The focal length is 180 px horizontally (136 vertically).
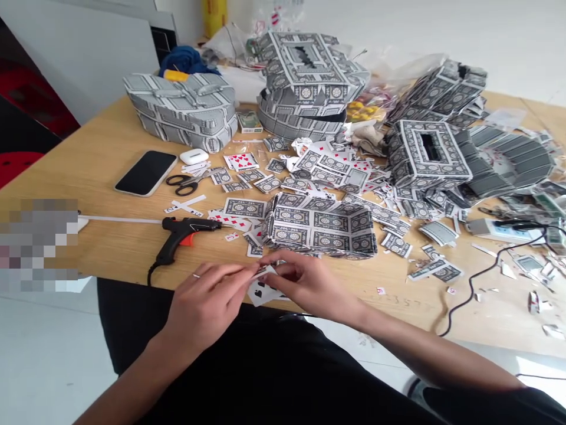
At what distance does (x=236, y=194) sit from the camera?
395 mm

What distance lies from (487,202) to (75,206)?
0.935m

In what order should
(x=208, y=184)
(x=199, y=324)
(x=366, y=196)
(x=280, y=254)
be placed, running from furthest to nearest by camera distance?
(x=366, y=196) > (x=208, y=184) > (x=280, y=254) > (x=199, y=324)

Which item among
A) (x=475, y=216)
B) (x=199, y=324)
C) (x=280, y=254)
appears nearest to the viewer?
(x=199, y=324)

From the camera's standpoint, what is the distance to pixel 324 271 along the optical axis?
242 mm

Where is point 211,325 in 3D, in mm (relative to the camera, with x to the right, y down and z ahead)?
(-76, 160, 189)

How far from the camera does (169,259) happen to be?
0.285 m

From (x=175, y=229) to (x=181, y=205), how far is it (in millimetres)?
77

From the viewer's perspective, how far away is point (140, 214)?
318 mm

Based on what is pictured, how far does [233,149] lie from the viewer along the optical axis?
45.0cm

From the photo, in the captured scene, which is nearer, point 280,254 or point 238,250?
point 280,254

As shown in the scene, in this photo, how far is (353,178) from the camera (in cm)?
48.2

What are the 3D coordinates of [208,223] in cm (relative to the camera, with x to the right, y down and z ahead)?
(-13.6, 2.7, 32.2)

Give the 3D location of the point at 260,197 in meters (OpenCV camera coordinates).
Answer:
(-0.051, -0.044, 0.404)

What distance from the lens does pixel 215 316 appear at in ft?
0.608

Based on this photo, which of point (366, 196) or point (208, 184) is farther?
point (366, 196)

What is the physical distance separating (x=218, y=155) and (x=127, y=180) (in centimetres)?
23.8

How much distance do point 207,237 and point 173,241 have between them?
0.192 feet

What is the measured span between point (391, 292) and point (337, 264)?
0.361 ft

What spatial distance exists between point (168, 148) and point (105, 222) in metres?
0.258

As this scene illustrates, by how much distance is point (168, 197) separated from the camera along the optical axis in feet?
1.152

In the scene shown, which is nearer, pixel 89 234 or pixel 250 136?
pixel 89 234

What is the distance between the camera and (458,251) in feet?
1.536
